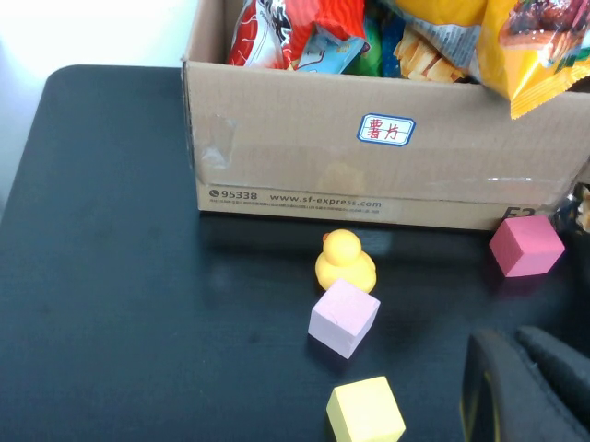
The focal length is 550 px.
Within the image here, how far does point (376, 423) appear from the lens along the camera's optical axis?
0.35m

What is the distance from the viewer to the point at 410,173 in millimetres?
449

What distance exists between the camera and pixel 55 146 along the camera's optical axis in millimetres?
544

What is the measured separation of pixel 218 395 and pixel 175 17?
1.349ft

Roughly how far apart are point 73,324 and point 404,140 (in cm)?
28.4

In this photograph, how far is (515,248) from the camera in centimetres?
45.9

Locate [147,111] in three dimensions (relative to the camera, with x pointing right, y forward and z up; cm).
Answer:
(-15.1, 58.8, 12.3)

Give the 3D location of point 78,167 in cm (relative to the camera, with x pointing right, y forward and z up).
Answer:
(-20.0, 52.9, 5.8)

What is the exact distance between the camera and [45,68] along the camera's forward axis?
637mm

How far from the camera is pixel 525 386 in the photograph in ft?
0.28

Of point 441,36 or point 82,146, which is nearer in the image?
point 441,36

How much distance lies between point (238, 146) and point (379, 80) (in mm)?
119

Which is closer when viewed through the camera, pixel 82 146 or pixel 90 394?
pixel 90 394

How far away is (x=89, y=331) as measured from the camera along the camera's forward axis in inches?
16.41

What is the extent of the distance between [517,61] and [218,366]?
0.28 m

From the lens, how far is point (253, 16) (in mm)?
449

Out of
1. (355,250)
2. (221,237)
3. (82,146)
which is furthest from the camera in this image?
(82,146)
